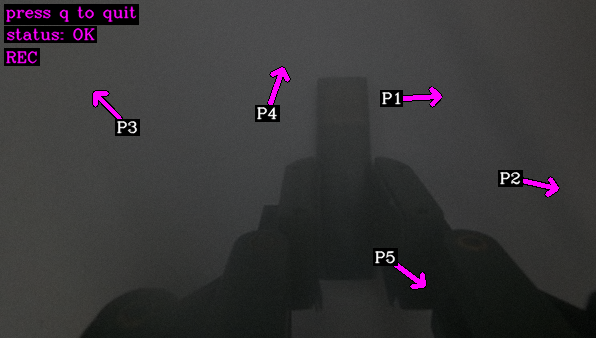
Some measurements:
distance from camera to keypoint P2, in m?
0.104m
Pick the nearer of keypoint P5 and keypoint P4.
Keypoint P5
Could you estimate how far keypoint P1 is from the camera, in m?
0.110m
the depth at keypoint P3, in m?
0.122m
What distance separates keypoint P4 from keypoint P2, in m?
0.094m
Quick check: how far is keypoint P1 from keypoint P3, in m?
0.116m
